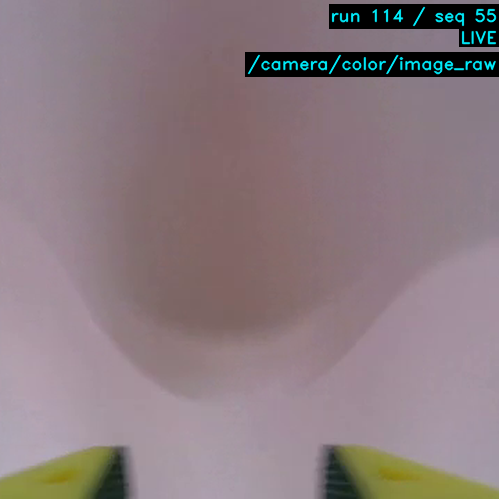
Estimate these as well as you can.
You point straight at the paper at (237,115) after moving 0.003 m right and 0.049 m up.
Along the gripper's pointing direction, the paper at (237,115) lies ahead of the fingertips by 0.056 m.
